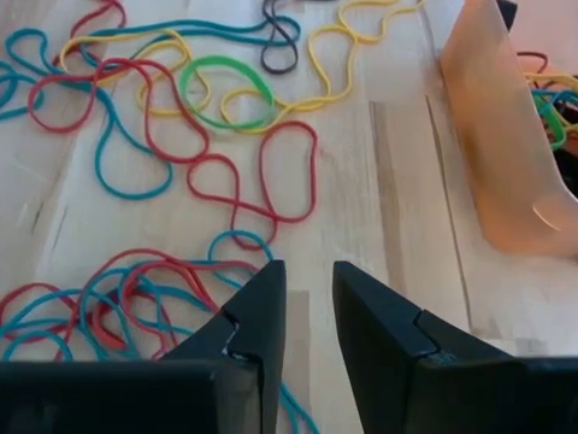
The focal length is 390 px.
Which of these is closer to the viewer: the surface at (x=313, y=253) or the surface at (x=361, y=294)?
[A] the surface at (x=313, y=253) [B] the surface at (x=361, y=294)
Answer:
B
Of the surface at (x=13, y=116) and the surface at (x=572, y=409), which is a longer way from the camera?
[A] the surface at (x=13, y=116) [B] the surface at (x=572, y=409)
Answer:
A
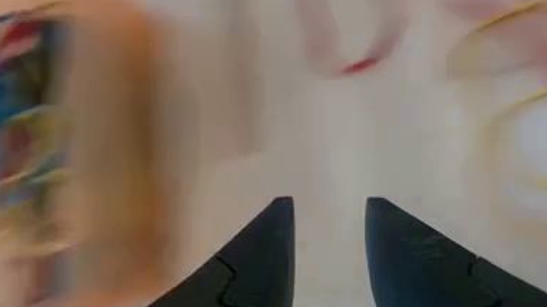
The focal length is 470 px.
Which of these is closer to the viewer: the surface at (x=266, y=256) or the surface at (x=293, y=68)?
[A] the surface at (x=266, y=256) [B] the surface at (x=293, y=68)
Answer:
A
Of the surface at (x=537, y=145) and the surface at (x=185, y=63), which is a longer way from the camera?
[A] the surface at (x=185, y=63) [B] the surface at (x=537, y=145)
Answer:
A
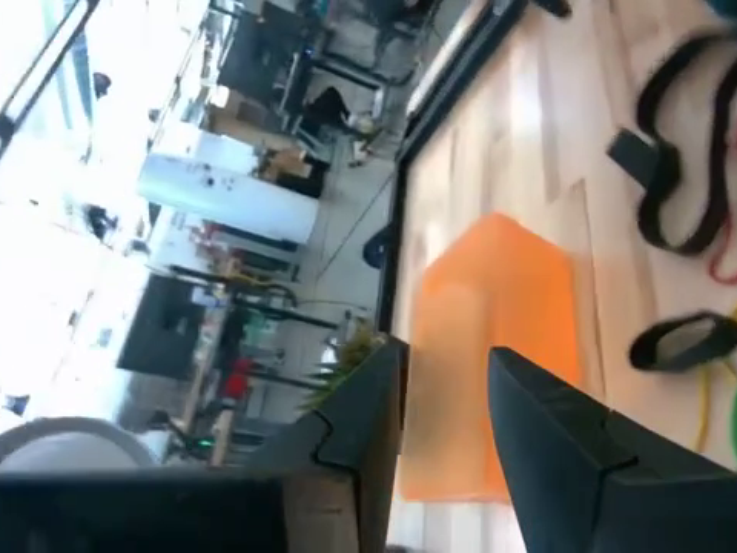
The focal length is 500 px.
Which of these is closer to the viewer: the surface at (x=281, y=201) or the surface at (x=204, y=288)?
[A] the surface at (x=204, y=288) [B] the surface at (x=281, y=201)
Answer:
A
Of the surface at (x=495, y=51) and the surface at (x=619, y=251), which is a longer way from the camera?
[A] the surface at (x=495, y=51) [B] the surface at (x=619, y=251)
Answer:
A
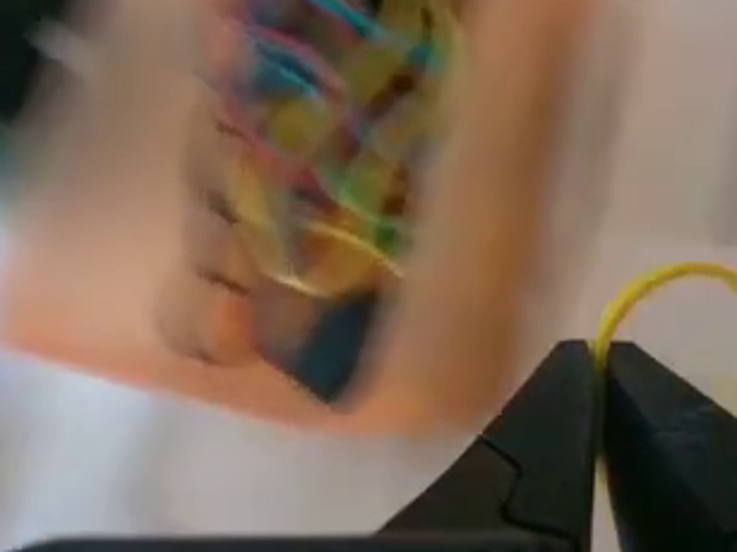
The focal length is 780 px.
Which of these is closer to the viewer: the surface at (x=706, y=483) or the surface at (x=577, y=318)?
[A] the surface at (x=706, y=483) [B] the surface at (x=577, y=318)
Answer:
A
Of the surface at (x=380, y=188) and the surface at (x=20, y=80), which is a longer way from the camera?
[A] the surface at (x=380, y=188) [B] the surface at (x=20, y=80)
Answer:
B
